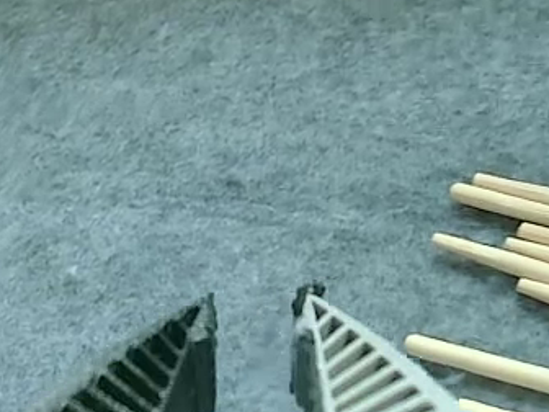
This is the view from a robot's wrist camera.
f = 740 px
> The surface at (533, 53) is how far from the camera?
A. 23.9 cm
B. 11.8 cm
A.
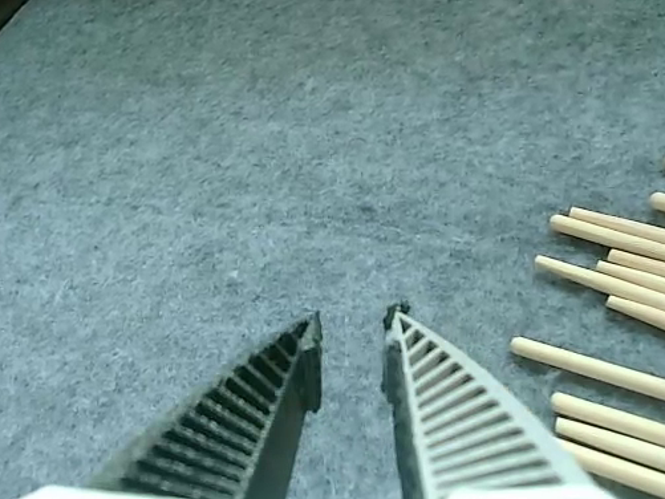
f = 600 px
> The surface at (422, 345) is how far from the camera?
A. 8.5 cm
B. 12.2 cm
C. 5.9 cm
B.
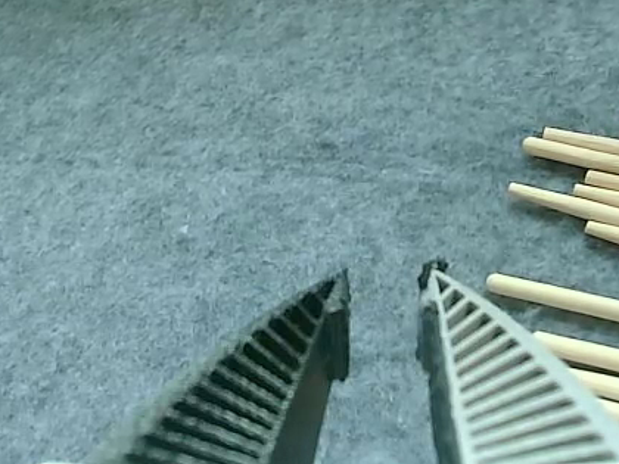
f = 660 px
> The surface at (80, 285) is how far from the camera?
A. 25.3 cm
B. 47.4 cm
A.
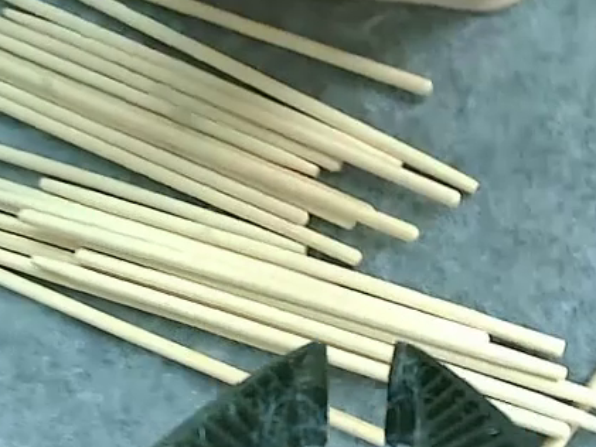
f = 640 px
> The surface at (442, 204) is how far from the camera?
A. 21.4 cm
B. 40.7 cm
A.
